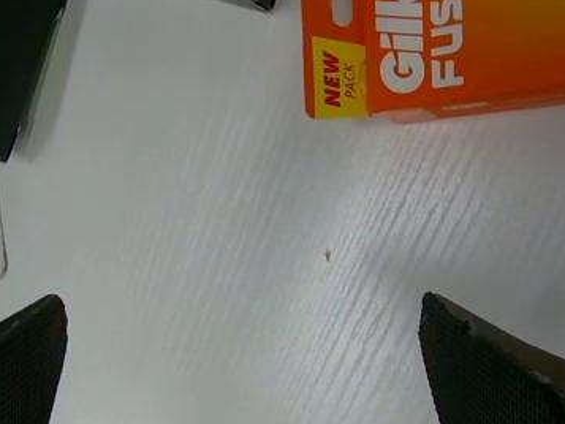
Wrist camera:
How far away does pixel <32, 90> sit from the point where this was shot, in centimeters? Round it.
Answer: approximately 30cm
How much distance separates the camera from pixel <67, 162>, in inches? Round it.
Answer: approximately 12in
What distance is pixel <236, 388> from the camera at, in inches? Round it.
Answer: approximately 10in
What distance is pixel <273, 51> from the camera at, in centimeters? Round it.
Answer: approximately 24cm
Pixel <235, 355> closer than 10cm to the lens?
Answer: no
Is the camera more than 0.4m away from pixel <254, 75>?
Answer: no
